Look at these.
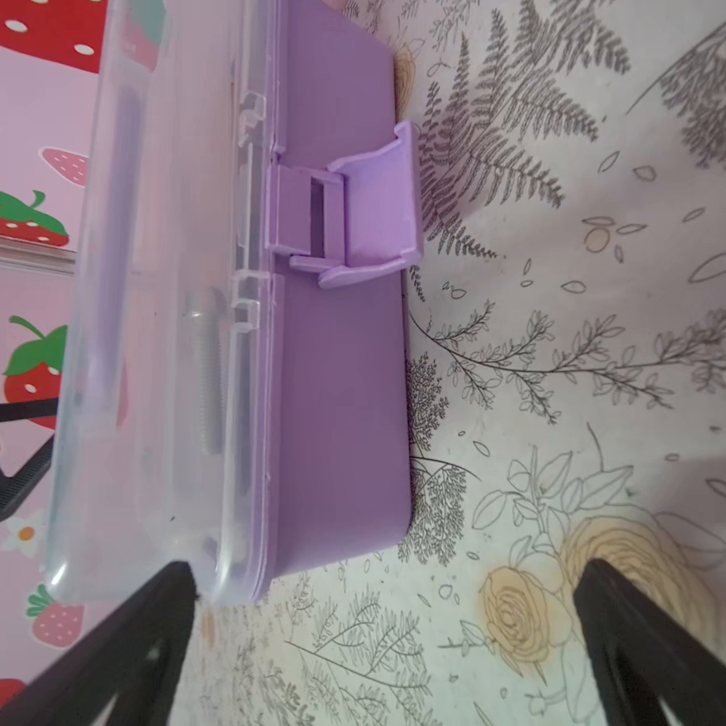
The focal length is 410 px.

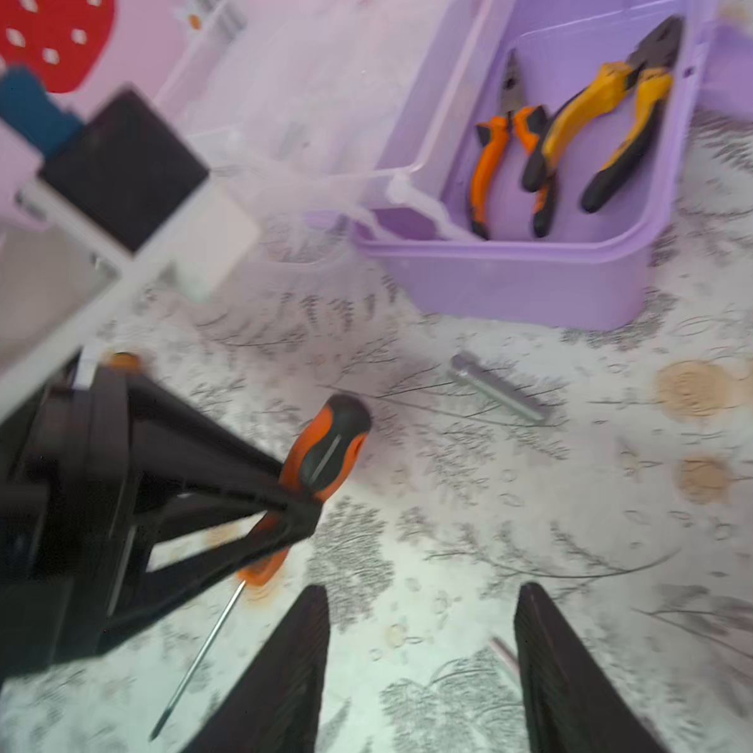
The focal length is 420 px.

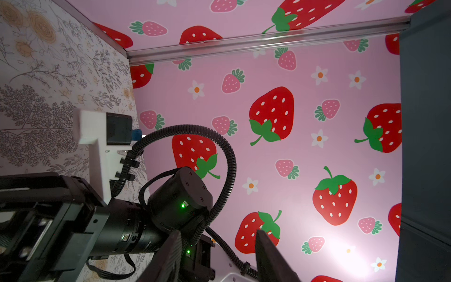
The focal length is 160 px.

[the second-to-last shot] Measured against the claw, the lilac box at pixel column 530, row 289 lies right.
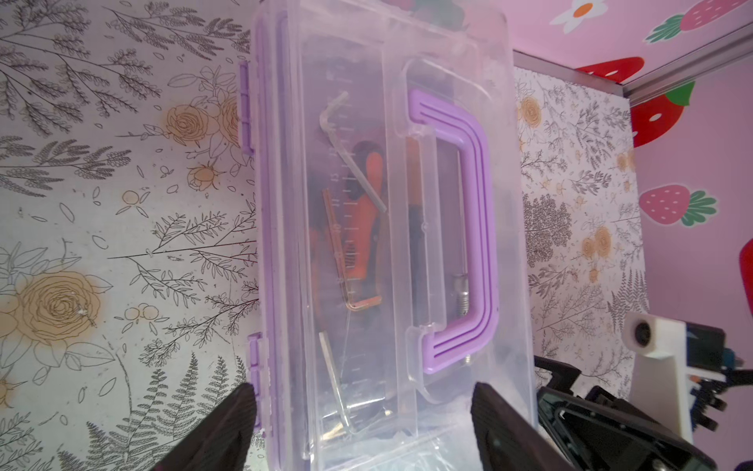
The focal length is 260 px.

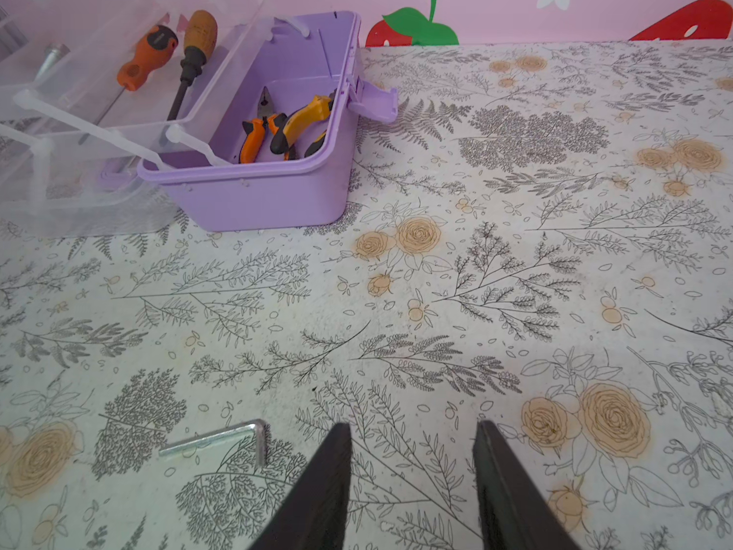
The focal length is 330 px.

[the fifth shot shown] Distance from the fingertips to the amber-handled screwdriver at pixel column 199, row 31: 40.8 cm.
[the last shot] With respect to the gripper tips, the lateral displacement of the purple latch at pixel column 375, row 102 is 3.5 cm left.
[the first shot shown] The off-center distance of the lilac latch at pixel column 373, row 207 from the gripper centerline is 0.3 cm left.
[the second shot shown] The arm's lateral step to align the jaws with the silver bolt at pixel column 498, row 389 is 4.4 cm right.
